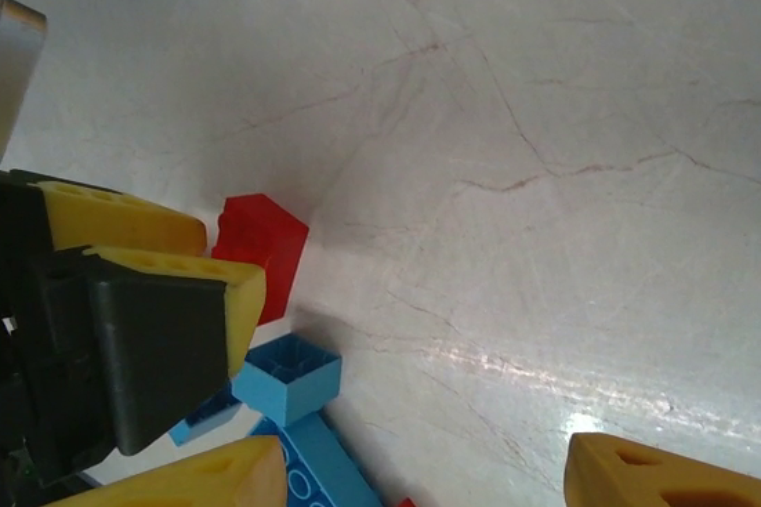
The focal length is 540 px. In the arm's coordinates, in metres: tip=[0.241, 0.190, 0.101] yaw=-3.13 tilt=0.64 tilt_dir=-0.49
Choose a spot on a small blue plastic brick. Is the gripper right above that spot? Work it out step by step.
Small blue plastic brick: pixel (287, 379)
Spot straight below the gripper: (583, 330)
Error right in the image ≈ -0.118 m
Error up in the image ≈ -0.037 m
Image right, in the arm's axes = (cos(yaw), sin(yaw)) = (cos(-3.13), sin(-3.13)) = (-1.000, -0.012)
Image up, in the arm's axes = (-sin(yaw), cos(yaw)) = (0.012, -1.000)
Move = error right × image right + error up × image up = -0.118 × (-1.000, -0.012) + (-0.037) × (0.012, -1.000) = (0.118, 0.038) m
Target = tip + move = (0.241, 0.190) + (0.118, 0.038) = (0.359, 0.228) m
Length of the move = √(0.118² + 0.038²) = 0.124 m
Lined up (within 0.02 m)? 0.124 ≥ 0.02, so no
